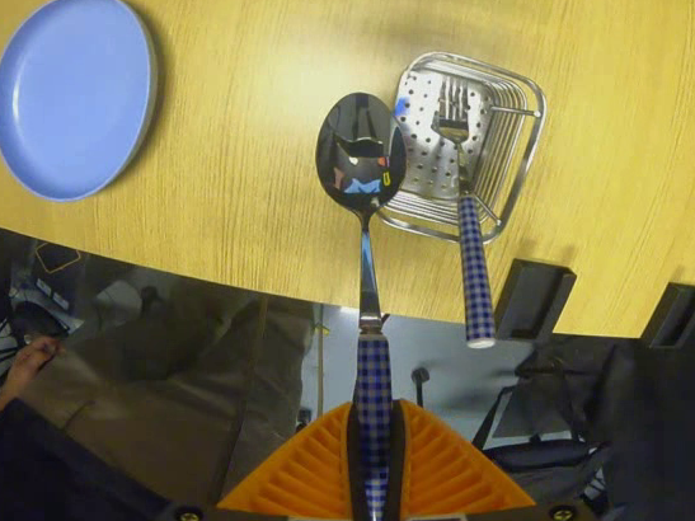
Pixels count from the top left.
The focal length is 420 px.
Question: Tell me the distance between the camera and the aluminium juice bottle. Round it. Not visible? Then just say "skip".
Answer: skip

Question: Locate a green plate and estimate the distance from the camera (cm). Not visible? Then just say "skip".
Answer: skip

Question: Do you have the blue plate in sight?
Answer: yes

